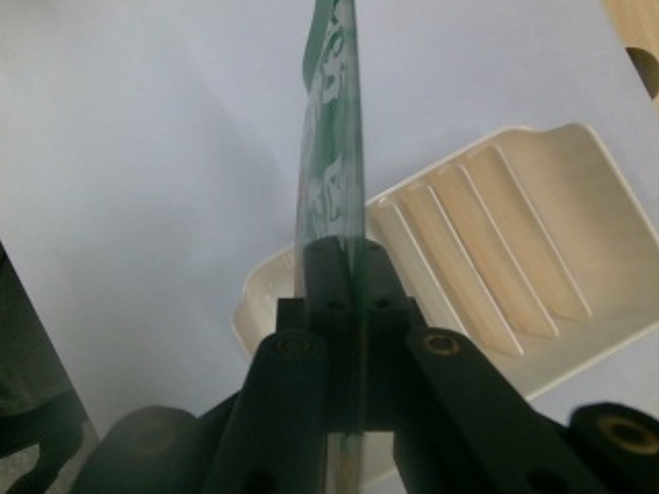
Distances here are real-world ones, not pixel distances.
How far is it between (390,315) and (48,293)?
349 mm

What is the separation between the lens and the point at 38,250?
33.9 centimetres

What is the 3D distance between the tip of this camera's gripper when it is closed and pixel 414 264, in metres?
0.227

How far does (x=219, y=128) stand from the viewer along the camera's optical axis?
1.116ft

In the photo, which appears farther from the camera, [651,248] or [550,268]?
[550,268]

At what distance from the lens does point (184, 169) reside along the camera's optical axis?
340 mm

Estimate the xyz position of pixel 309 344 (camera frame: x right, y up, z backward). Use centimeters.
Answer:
(-0.3, -1.6, -7.4)

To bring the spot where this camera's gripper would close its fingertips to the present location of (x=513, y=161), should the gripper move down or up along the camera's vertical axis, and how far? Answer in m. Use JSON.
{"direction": "up", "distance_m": 0.065}

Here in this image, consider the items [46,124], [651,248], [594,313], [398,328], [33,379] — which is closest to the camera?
[398,328]

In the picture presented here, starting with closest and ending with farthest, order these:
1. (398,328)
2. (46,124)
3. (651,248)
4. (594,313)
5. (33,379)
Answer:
(398,328) < (651,248) < (594,313) < (46,124) < (33,379)

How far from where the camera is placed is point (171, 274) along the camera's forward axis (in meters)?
0.341

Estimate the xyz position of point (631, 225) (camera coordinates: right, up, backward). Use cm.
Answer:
(17.7, 1.3, -27.3)

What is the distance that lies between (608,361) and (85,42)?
474 millimetres

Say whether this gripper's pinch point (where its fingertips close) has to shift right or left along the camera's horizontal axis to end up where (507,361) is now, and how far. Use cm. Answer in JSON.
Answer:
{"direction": "right", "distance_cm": 11.5}

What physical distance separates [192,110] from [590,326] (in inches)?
12.42

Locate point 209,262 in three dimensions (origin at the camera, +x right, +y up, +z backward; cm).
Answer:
(-9.4, -1.2, -34.1)

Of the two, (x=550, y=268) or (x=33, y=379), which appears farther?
(x=33, y=379)

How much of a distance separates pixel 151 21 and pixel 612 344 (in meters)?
0.385

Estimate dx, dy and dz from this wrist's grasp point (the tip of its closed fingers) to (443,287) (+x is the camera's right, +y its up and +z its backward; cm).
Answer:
(8.1, -2.1, -22.1)

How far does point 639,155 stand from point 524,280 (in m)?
0.150

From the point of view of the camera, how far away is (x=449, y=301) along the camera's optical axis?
332 mm

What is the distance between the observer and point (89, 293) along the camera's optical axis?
340mm

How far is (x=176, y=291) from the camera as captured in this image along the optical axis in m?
0.341

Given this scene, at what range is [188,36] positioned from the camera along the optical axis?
0.338m

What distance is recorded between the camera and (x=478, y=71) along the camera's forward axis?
346mm

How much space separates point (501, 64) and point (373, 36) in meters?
0.099

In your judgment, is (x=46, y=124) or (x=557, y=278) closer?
(x=557, y=278)
